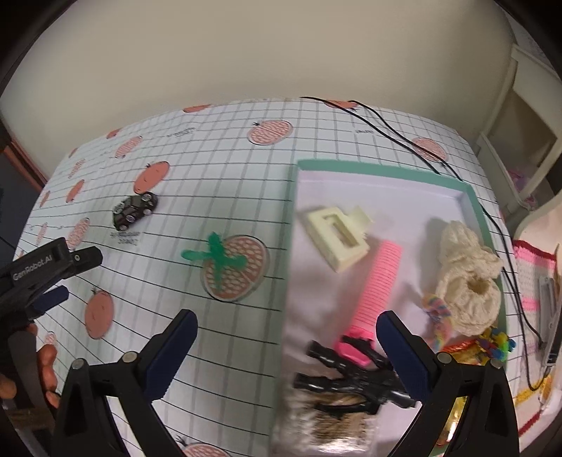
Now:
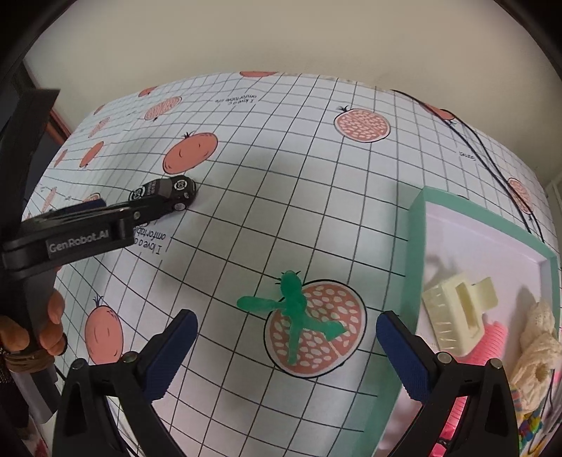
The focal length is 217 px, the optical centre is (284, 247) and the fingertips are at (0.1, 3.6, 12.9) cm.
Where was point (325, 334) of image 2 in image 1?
[239, 268]
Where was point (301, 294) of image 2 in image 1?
[222, 246]
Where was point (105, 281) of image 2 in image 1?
[99, 274]
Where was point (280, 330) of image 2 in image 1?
[211, 272]
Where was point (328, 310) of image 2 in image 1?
[240, 254]
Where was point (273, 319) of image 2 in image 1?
[206, 265]
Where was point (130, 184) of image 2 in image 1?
[112, 206]
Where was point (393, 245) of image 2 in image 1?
[285, 206]
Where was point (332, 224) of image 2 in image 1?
[242, 202]
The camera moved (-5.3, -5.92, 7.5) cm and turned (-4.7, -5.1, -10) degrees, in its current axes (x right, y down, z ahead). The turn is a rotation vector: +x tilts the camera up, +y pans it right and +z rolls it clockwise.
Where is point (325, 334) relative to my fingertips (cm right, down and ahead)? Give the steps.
Same point in image 1: (239, 268)
Lens distortion: small
With the camera's turn undone = (239, 268) rotated by (4.7, 5.1, 10) degrees = (257, 244)
Disparity in y = 244 − 334 = -90 px
Pixels from centre = 244 − 247 = -3 px
Depth = (focal length × move down − pixels from centre × move ahead) / disparity = (217 × (-5.92) − (-3) × 7.5) / (-90) = (-1284.64 − (-22.5)) / (-90) = -1262.14 / (-90) = 14.0 cm
Right of the camera ≈ 2.9 cm
Down from the camera ≈ 6.0 cm
Offset = (right, down, depth) − fingertips = (2.9, 6.0, 14.0) − (0.1, 3.6, 12.9) = (2.8, 2.4, 1.1) cm
Between the fingers? no
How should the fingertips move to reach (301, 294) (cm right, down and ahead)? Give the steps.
Same point in image 1: (222, 246)
Lens distortion: small
With the camera's turn undone = (222, 246) rotated by (4.7, 5.1, 10) degrees = (245, 219)
Disparity in y = 219 − 294 = -75 px
Pixels from centre = 219 − 247 = -28 px
Depth = (focal length × move down − pixels from centre × move ahead) / disparity = (217 × (-5.92) − (-28) × 7.5) / (-75) = (-1284.64 − (-210)) / (-75) = -1074.64 / (-75) = 14.3 cm
Right of the camera = (x − centre x) × depth / focal length = (301 − 284) × 14.3 / 217 = 1.1 cm
Down from the camera = (y − centre y) × depth / focal length = (294 − 247) × 14.3 / 217 = 3.1 cm
Offset = (right, down, depth) − fingertips = (1.1, 3.1, 14.3) − (0.1, 3.6, 12.9) = (1.0, -0.5, 1.4) cm
Between the fingers? maybe
